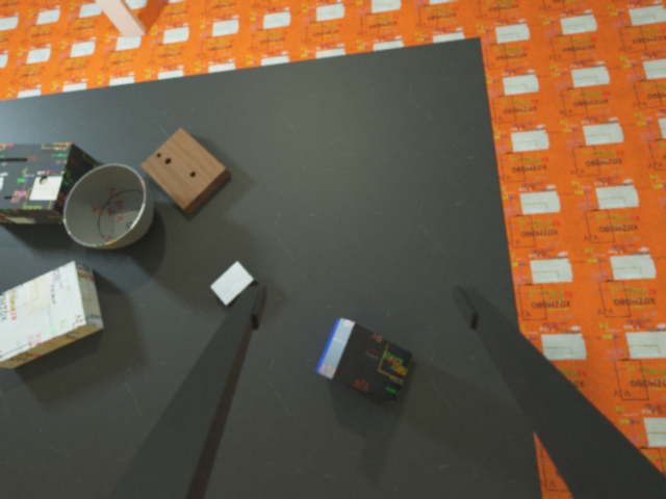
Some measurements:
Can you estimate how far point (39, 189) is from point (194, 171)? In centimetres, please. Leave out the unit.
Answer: 22.9
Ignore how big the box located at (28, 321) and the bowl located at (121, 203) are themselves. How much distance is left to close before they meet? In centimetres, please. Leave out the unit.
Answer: 3.2
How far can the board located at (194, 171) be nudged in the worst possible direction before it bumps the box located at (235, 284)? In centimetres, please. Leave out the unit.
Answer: 12.1
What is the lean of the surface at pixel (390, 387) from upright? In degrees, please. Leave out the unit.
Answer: 33
